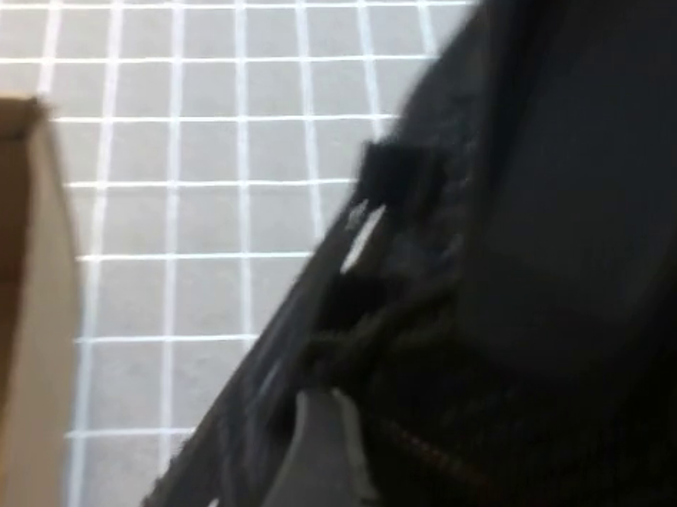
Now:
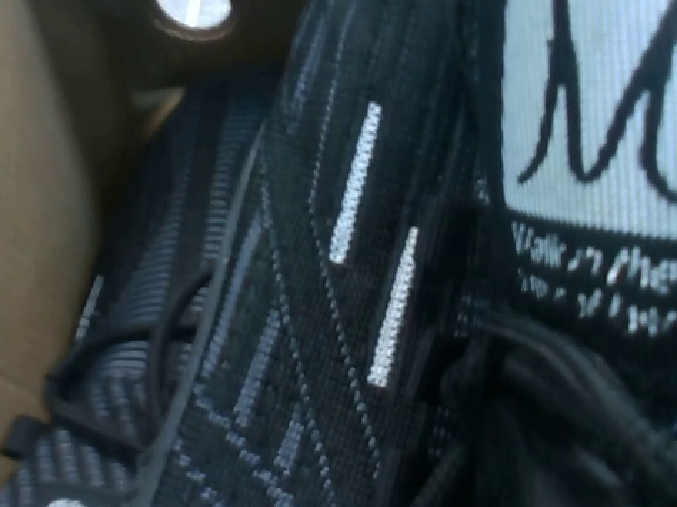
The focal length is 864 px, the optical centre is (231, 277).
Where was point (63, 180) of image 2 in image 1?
out of view
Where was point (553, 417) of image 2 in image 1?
on the gripper
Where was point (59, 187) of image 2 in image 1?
out of view
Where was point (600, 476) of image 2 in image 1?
on the gripper
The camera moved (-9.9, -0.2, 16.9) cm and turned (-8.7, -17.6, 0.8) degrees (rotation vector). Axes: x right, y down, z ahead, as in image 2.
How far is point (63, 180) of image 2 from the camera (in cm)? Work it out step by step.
Match in image 1: out of view, so can't triangulate
Depth by eye ≈ 28.4 cm
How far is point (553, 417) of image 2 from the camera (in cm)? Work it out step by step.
Match in image 1: it moves with the camera, so can't triangulate
Depth by eye ≈ 9.7 cm
